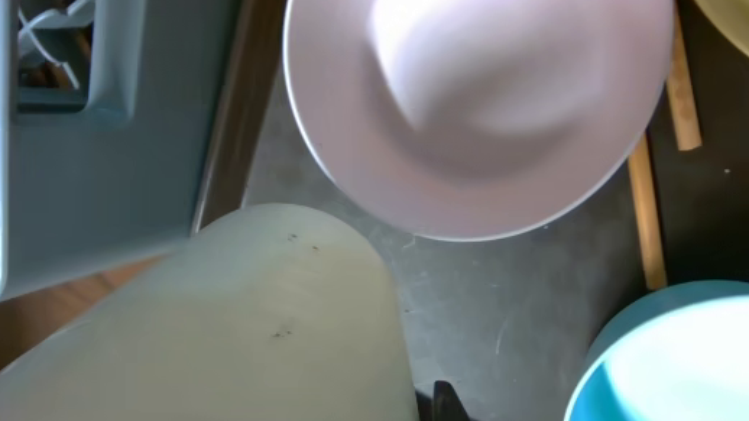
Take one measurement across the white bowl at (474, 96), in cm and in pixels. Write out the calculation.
Physical size ≈ 11.2 cm
Opposite edges: (297, 116), (649, 116)
Size in the image = 649 - 297 = 352 px
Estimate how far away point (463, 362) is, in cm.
22.4
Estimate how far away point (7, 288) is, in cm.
15.6
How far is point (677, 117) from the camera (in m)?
0.17
